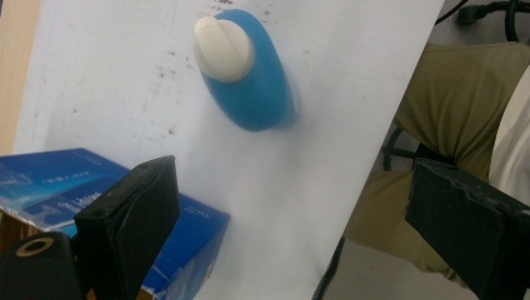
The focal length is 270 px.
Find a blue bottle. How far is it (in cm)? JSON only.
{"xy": [236, 55], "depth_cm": 14.8}
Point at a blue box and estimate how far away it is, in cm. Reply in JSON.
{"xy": [54, 181], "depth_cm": 28.3}
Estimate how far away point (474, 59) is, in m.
0.411
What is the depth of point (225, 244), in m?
0.371
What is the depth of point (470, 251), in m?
0.070
